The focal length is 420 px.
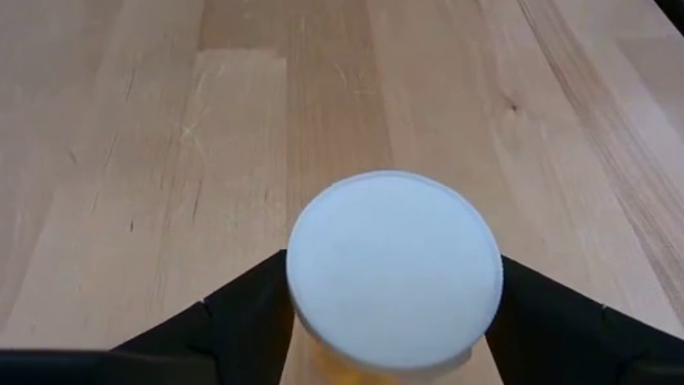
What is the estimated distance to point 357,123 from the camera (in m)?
0.20

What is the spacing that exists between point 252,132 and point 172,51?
0.07 metres

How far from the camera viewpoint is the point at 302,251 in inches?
3.42

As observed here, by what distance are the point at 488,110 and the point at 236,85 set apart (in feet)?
0.41

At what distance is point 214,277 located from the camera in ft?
0.50

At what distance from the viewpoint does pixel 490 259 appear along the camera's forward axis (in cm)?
8.7

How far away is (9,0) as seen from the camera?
0.779 feet

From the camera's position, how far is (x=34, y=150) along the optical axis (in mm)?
180

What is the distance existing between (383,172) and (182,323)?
0.05 metres

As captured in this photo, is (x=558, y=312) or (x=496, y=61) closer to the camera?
(x=558, y=312)

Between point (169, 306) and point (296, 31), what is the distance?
160mm

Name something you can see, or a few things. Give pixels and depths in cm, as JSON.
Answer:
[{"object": "white cap", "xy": [393, 277], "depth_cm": 8.4}]

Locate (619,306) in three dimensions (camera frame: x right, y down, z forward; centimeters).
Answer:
(10.2, 4.2, 15.6)

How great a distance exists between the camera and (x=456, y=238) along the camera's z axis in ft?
0.29

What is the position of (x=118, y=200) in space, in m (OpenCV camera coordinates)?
(-0.091, 0.003, 0.169)

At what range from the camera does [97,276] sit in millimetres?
151

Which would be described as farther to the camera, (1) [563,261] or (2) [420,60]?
(2) [420,60]

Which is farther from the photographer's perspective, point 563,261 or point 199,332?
point 563,261
